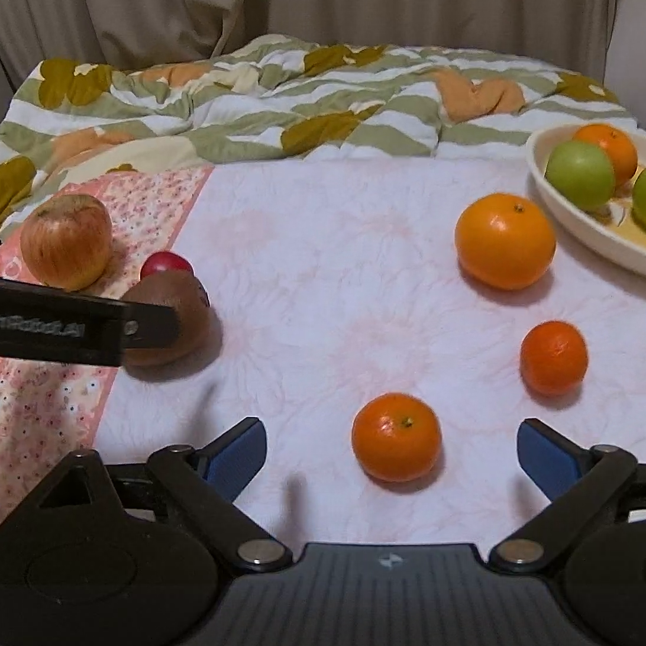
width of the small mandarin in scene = 0.037 m
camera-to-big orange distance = 0.228 m
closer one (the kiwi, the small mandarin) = the small mandarin
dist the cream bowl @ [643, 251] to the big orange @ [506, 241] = 0.089 m
